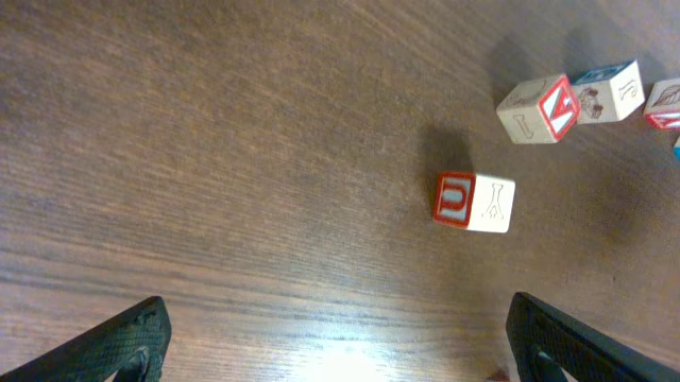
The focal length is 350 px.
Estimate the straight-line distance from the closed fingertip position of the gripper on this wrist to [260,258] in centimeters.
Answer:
8.5

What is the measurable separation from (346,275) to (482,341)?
4.87 inches

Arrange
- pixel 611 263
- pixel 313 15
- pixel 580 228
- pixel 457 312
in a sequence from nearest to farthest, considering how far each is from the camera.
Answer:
pixel 313 15
pixel 457 312
pixel 580 228
pixel 611 263

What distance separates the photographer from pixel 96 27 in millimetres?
136

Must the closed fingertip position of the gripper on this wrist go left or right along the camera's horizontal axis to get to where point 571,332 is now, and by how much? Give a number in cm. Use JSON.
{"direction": "right", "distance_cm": 5.0}

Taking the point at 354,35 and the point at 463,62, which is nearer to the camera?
the point at 354,35

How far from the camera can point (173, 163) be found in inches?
5.97

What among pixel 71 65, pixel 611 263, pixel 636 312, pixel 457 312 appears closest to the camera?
pixel 71 65

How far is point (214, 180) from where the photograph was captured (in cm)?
15.9

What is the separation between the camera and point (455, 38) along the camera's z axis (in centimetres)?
20.7

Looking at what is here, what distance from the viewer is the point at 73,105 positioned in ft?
0.443

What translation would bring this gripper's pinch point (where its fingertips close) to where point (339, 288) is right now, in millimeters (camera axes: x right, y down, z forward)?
(0, 20, 96)

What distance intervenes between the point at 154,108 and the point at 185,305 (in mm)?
89

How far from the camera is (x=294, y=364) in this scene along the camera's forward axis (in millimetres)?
184

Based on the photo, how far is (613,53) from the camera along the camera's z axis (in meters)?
0.271

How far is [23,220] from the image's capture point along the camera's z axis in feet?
0.433

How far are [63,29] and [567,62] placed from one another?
0.299 metres

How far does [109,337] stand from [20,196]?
100mm

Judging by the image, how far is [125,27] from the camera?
0.458 ft

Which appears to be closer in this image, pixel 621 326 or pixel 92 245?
pixel 92 245

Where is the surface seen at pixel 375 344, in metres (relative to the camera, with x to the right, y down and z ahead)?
(0.021, 0.091, 0.204)

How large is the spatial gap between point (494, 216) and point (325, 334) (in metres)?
0.114

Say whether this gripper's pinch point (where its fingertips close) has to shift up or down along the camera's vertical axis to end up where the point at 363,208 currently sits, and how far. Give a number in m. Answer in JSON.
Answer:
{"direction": "up", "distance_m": 0.024}

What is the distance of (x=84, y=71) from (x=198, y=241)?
0.083m

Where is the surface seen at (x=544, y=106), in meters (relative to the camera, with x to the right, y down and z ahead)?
(0.118, -0.050, 0.199)

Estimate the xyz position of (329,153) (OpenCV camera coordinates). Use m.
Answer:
(-0.006, -0.020, 0.181)

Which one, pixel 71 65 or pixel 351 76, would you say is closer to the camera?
pixel 71 65
